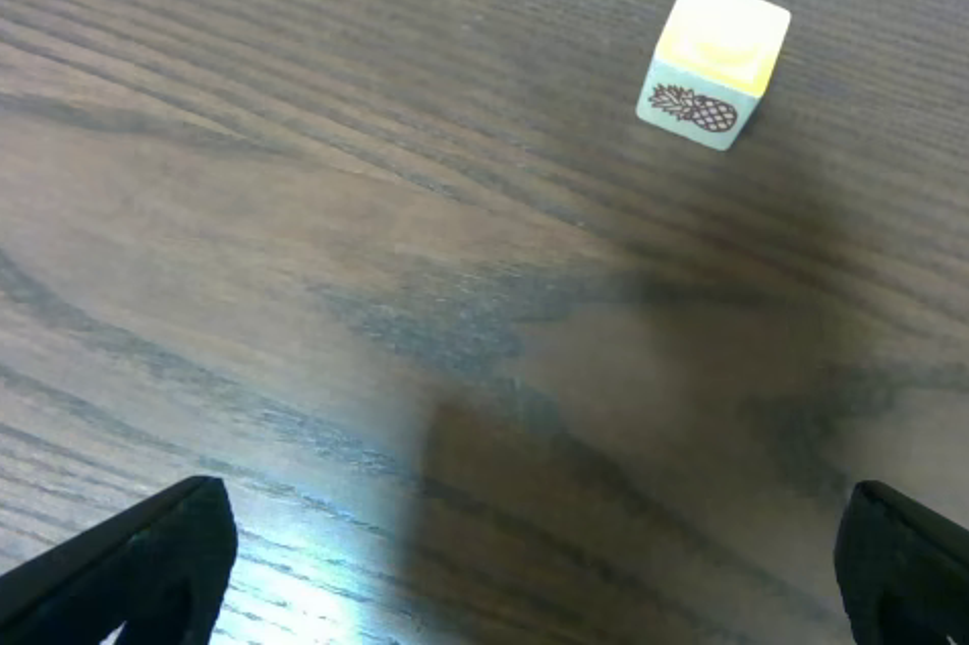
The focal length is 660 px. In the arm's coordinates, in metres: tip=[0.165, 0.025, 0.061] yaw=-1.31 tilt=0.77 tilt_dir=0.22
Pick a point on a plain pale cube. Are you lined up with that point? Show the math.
Plain pale cube: at (725, 27)
Where the gripper would land if it went straight down: (515, 505)
Offset right in the image ≈ 0.052 m
Offset up in the image ≈ 0.119 m
Image right, in the arm's axes = (cos(yaw), sin(yaw)) = (cos(-1.31), sin(-1.31)) = (0.258, -0.966)
Image up, in the arm's axes = (-sin(yaw), cos(yaw)) = (0.966, 0.258)
Move = offset right × image right + offset up × image up = 0.052 × (0.258, -0.966) + 0.119 × (0.966, 0.258) = (0.128, -0.020) m
Target = tip + move = (0.165, 0.025) + (0.128, -0.020) = (0.293, 0.005) m
Distance to move = √(0.128² + (-0.020)²) = 0.130 m
Lined up (within 0.02 m)? 0.130 ≥ 0.02, so no
